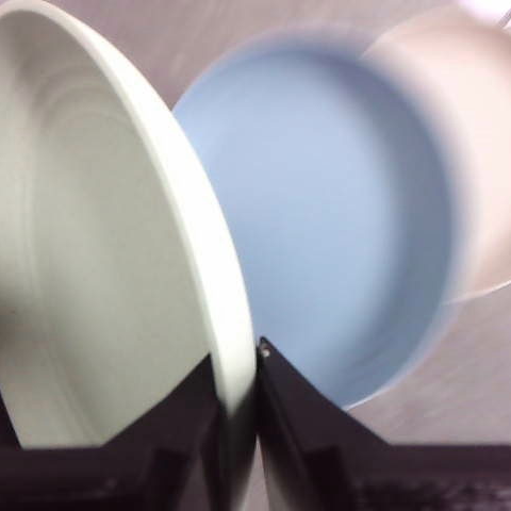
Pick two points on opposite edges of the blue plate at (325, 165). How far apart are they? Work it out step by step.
True span ≈ 18.4 cm
Edge pixels: (275, 42), (397, 374)
Apparent span = sqrt((397 - 275)^2 + (374 - 42)^2) = 354 px
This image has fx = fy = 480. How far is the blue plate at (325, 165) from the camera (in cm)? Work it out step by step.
Distance = focal length * true span / apparent span = 480 * 18.4 / 354 = 24.9 cm
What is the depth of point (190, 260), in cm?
9.3
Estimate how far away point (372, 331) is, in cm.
25.1
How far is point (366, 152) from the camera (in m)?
0.253
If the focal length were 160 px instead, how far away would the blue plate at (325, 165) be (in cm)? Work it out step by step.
Distance = focal length * true span / apparent span = 160 * 18.4 / 354 = 8.3 cm
